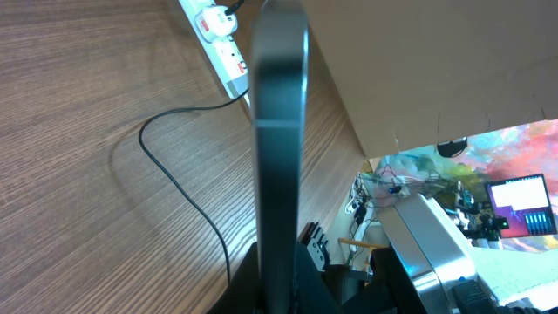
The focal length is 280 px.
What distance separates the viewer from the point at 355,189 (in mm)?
2598

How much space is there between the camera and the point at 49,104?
0.31 metres

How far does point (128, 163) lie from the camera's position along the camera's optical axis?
1.187 feet

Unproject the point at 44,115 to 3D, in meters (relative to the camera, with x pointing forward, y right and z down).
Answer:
(0.305, -0.257, -0.046)

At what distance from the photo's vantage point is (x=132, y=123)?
1.229 feet

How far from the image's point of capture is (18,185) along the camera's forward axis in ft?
0.92

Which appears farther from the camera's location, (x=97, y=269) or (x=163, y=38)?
(x=163, y=38)

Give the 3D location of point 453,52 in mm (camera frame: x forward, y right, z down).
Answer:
(669, 417, -251)

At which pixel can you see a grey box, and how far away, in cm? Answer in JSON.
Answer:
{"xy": [427, 235], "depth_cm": 11.8}

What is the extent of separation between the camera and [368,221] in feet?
8.62

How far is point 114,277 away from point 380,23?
762mm

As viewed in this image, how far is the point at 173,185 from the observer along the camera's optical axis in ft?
1.32

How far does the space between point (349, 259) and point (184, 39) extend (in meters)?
2.18

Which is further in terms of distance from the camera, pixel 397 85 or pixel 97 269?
pixel 397 85

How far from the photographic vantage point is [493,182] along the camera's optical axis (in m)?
2.05

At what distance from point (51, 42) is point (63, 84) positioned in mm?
50

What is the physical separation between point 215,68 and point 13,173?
12.65 inches

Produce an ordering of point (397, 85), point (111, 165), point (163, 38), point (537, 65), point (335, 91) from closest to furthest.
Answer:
point (111, 165)
point (163, 38)
point (537, 65)
point (397, 85)
point (335, 91)

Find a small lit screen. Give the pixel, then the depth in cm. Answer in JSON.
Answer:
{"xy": [521, 205], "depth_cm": 198.0}
